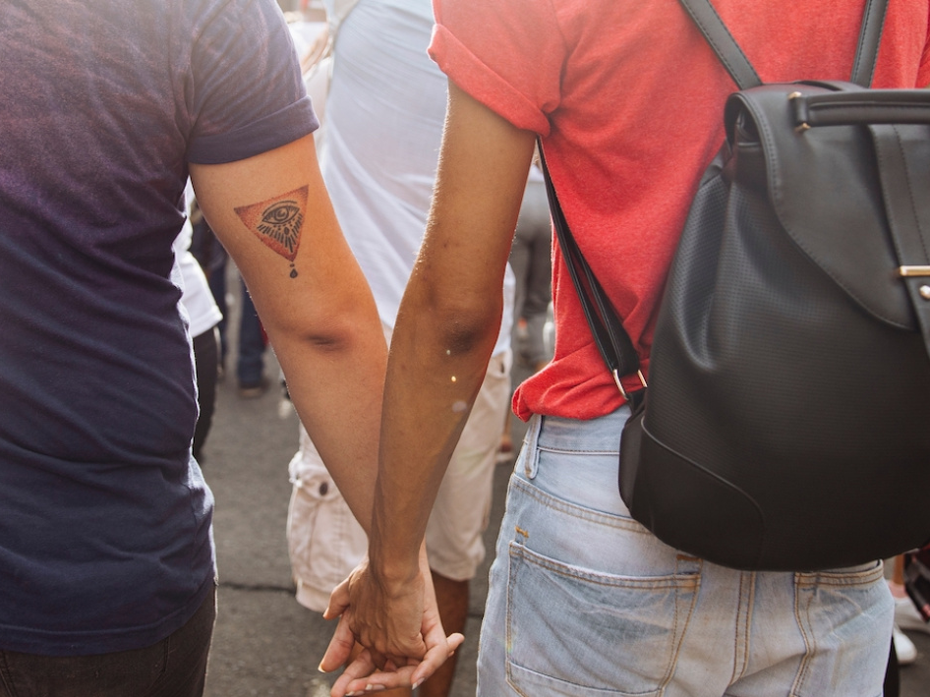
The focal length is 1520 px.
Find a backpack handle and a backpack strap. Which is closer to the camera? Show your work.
Backpack handle: pixel (895, 106), depth ≈ 126.0 cm
Backpack strap: pixel (593, 296), depth ≈ 143.0 cm
Depths: 126.0 < 143.0
Closer to the camera: backpack handle
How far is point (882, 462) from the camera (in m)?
1.290
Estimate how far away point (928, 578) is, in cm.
294.0
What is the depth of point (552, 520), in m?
1.451
